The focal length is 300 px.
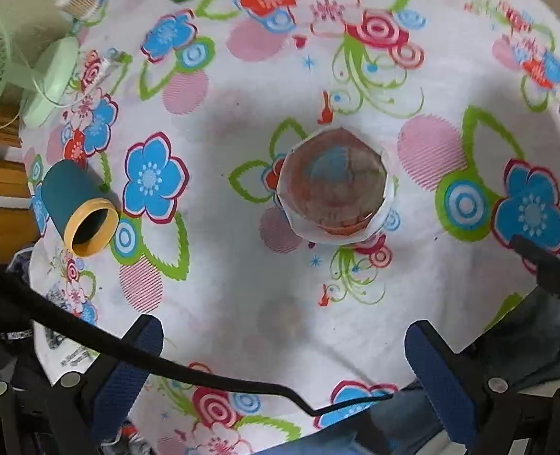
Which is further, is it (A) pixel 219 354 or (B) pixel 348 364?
(A) pixel 219 354

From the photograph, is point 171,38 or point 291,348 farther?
point 171,38

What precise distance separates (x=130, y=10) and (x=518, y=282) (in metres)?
0.554

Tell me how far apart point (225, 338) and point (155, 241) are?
111 millimetres

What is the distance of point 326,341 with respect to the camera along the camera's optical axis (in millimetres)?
218

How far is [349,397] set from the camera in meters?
0.209

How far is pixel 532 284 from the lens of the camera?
6.75 inches

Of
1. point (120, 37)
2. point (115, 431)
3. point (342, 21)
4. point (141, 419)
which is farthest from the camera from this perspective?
point (120, 37)

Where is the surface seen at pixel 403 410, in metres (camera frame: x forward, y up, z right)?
(0.317, -0.246, 0.167)

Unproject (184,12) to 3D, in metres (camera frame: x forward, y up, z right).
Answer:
(0.266, 0.256, -0.114)

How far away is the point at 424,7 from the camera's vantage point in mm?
196

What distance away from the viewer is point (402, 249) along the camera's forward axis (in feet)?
0.670

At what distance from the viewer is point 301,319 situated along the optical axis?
0.734 feet

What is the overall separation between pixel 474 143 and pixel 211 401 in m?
0.326

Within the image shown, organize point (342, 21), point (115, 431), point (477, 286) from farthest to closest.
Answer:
1. point (342, 21)
2. point (477, 286)
3. point (115, 431)

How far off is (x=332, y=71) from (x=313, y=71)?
0.016 m

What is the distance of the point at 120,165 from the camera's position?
0.279 m

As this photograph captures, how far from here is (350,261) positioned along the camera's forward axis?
21.5 cm

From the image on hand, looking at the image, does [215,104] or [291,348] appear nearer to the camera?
[291,348]

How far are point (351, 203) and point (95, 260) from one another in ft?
0.944

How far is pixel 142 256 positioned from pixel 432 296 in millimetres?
261

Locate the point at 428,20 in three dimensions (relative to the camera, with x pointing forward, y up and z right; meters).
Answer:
(0.196, 0.193, 0.136)

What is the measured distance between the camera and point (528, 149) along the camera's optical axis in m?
0.174
